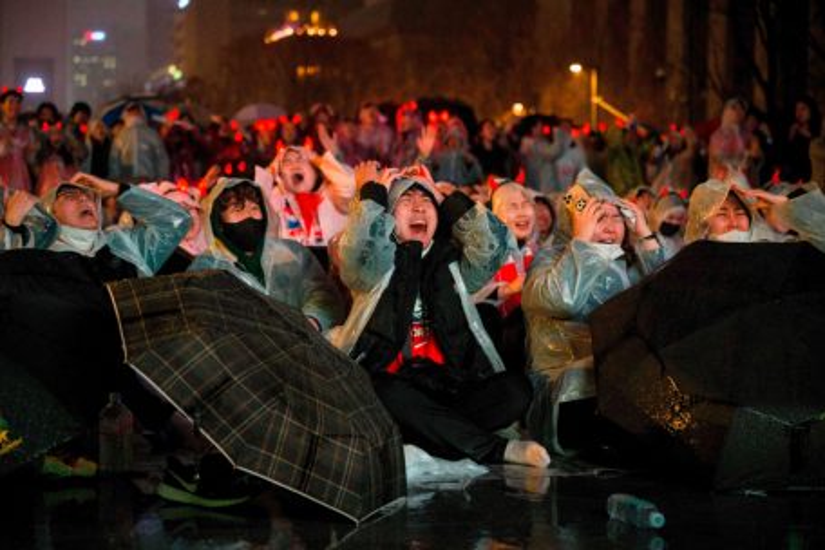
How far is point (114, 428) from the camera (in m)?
7.77
